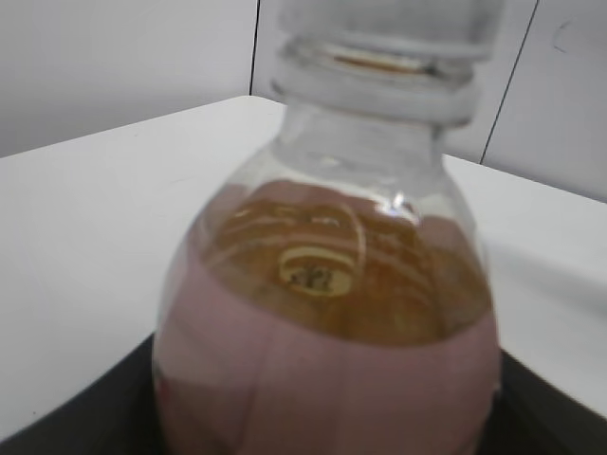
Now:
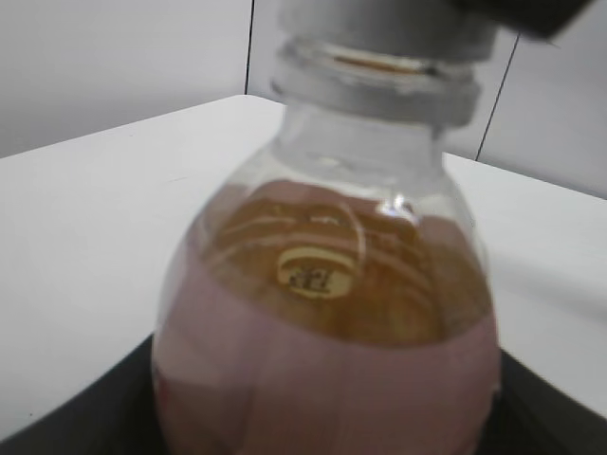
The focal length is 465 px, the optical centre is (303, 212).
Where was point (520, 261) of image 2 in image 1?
[521, 264]
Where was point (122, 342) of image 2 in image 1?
[123, 342]
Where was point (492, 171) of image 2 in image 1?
[495, 174]
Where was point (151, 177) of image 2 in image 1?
[153, 177]
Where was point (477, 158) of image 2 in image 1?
[481, 162]
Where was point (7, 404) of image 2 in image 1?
[7, 402]
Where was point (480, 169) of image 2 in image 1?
[482, 171]
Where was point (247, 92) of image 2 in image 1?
[251, 93]
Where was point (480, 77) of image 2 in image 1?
[481, 77]
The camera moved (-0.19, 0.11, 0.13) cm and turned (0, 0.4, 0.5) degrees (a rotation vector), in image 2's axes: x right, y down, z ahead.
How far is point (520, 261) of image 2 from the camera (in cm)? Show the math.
In image 1: (521, 264)
Lens distortion: small
Without the rotation = (521, 264) rotated by (0, -0.4, -0.5) degrees = (517, 262)
Parallax in x = 517 - 520 = -3 px, too small to triangulate
Depth ~ 42.7 cm
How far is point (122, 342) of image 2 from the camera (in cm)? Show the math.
In image 1: (123, 342)
Lens distortion: small
Without the rotation = (123, 342) rotated by (0, -0.4, -0.5) degrees = (120, 344)
Parallax in x = 120 - 122 = -2 px, too small to triangulate
Depth ~ 27.6 cm
